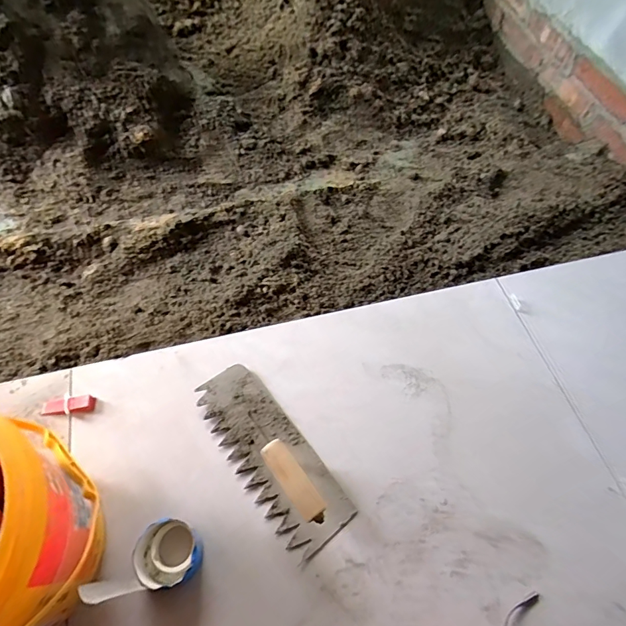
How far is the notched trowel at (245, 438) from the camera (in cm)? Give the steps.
Opposite edges: (213, 377), (331, 540)
Physical size: about 27.9 cm
Size in the image = sqrt((331 - 213)^2 + (540 - 377)^2) = 201 px
Focal length: about 420 px
Distance from the camera = focal length * physical size / size in the image = 420 * 27.9 / 201 = 58.3 cm
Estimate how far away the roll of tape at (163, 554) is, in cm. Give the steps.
Opposite edges: (168, 518), (168, 588)
Physical size: about 8.8 cm
Size in the image = 588 - 518 = 70 px
Distance from the camera = focal length * physical size / size in the image = 420 * 8.8 / 70 = 52.8 cm
